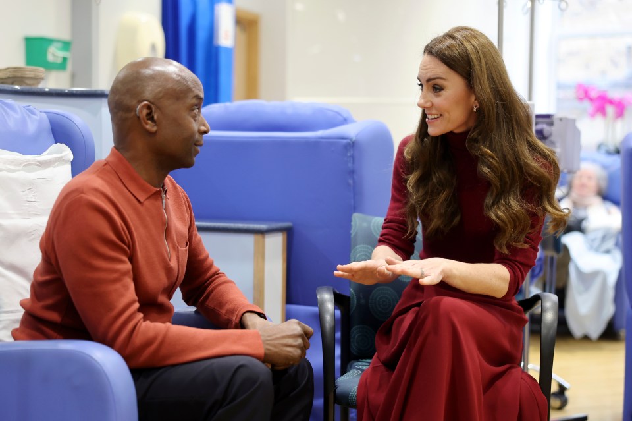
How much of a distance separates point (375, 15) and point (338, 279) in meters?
3.81

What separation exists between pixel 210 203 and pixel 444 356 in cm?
144

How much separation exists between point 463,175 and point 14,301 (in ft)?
3.97

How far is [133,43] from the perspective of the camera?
16.1ft

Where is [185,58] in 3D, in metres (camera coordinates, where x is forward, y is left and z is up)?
(5.51, 0.94, 1.10)

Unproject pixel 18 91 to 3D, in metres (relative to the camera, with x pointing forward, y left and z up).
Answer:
(2.84, 1.10, 0.44)

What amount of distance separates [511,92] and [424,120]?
0.84ft

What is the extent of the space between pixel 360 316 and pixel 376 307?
0.18ft

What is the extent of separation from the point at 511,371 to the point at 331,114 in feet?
4.58

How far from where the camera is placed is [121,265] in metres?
1.49

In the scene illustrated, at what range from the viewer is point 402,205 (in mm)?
2215

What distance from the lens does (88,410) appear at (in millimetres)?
1438

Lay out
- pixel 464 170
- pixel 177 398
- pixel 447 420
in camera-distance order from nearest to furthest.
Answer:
pixel 177 398, pixel 447 420, pixel 464 170

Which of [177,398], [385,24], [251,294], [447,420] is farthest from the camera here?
[385,24]

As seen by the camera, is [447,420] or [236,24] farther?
[236,24]

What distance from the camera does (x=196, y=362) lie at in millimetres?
1557

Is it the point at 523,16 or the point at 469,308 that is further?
the point at 523,16

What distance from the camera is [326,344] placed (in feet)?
6.43

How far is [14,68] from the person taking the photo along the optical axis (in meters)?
3.10

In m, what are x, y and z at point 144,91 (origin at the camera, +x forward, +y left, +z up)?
(1.60, 0.36, 0.25)

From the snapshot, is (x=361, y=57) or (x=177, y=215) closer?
(x=177, y=215)

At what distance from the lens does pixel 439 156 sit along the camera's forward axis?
2148mm

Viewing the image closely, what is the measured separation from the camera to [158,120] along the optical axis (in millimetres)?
1615
